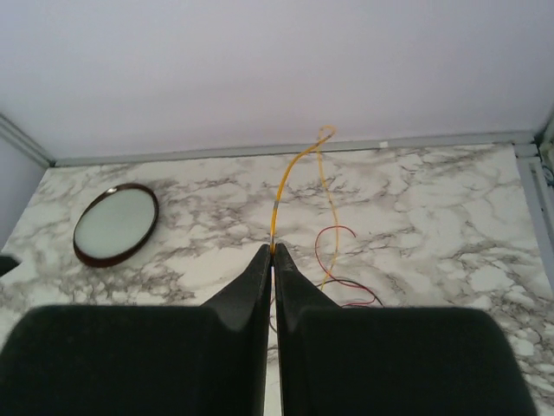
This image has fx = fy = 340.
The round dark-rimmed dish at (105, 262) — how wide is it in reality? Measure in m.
Approximately 0.198 metres

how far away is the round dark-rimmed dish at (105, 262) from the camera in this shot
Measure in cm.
Approximately 67.2 centimetres

